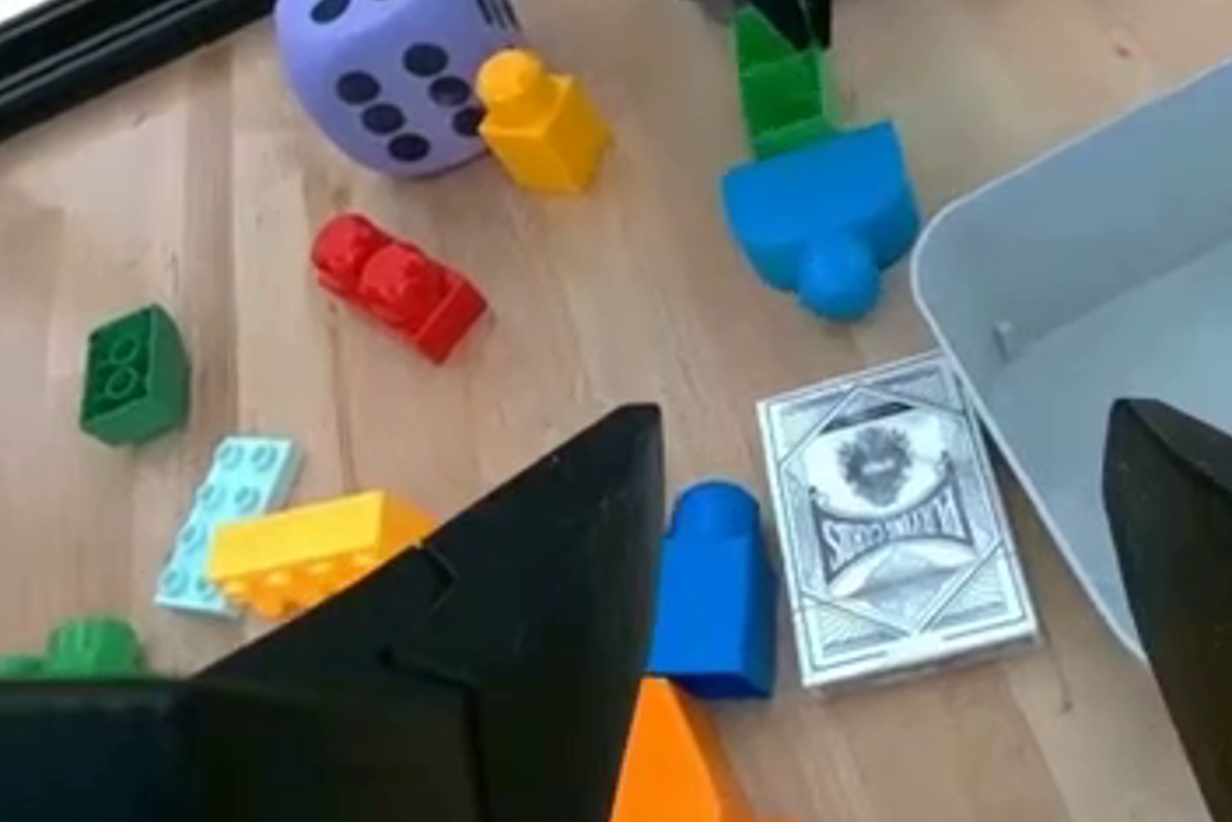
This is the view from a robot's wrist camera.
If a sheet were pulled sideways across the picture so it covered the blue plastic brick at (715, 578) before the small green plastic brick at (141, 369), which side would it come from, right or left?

right

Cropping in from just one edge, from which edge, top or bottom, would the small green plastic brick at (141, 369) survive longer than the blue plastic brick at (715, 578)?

bottom

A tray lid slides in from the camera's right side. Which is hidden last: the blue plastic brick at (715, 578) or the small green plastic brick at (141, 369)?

the small green plastic brick

